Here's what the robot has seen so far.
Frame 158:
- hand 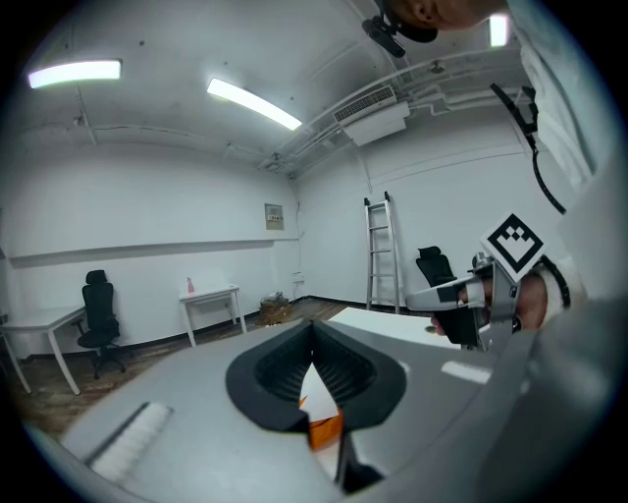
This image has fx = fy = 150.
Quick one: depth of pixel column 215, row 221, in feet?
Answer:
6.6 feet.
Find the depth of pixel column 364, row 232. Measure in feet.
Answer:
7.4 feet.
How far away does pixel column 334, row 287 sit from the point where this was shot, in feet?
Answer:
8.9 feet.
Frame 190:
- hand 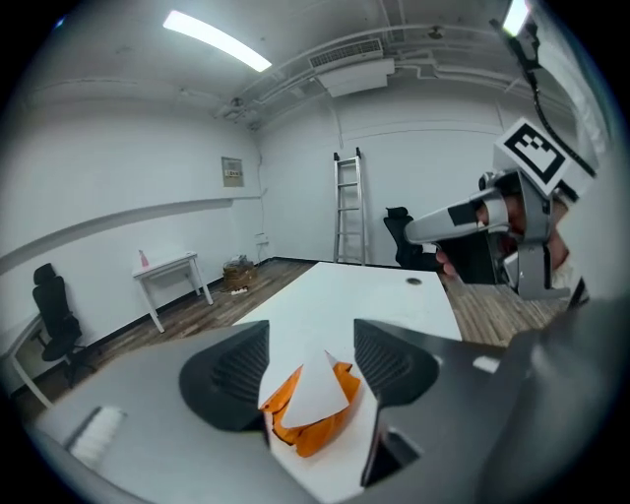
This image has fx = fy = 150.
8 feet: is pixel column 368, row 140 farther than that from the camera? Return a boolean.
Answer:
False
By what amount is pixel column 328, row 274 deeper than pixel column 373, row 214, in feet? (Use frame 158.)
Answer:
2.0 feet.
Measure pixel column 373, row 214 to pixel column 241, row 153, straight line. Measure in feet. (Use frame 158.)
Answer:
8.0 feet.
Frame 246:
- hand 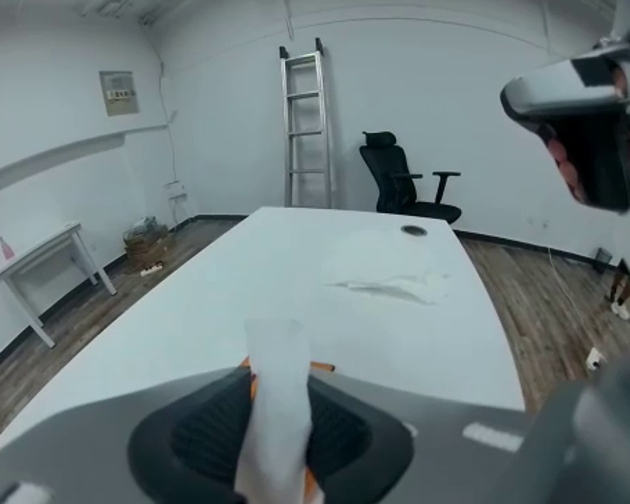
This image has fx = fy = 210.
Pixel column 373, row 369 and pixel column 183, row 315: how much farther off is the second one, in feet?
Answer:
0.2 feet.
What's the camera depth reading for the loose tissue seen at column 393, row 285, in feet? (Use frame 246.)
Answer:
1.0 feet.
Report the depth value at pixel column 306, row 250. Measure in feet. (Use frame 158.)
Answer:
10.2 feet.
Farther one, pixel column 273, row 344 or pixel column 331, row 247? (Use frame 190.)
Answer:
Pixel column 331, row 247.
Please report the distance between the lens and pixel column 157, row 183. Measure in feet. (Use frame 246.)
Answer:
6.6 feet.
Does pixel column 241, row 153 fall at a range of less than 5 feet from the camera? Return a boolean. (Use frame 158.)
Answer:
False
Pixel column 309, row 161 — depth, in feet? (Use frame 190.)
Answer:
7.1 feet.
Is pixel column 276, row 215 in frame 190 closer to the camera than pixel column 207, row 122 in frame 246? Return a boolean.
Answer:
False
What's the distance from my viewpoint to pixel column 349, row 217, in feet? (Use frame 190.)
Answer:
7.0 feet.
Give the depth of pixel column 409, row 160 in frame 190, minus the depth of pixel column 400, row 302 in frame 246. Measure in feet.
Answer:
4.2 feet.
